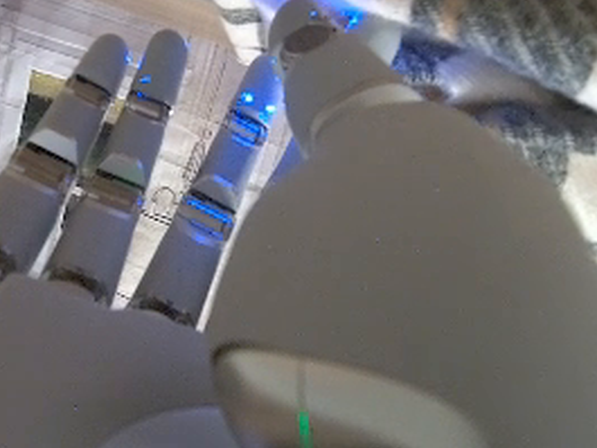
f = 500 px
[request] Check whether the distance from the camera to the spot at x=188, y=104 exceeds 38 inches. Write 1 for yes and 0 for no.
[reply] 0
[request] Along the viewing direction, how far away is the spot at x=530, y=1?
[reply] around 11.5 centimetres
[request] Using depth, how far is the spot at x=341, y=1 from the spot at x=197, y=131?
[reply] around 50.9 centimetres
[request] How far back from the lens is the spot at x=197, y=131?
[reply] around 61.2 centimetres
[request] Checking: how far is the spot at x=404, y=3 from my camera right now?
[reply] around 12.1 centimetres
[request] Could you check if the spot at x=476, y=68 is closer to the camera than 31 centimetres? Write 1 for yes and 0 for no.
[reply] 1
